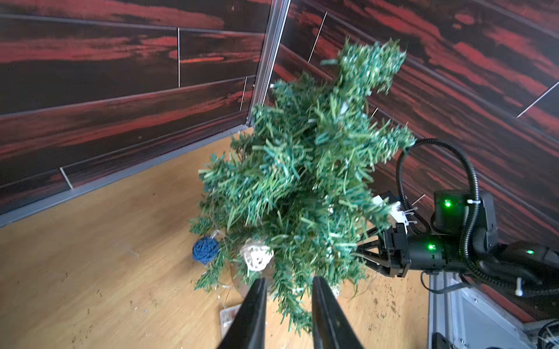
Check whether the small tree at 290,195 sits less than 20 cm away from the jaw tips. True or false? -> true
Along the approach direction, how far must the gripper still advance to reach the blue woven ball at 206,246? -> 11.4 cm
My fingers vs the blue woven ball at 206,246: how far apart, left to right? -> left: 9.7 cm
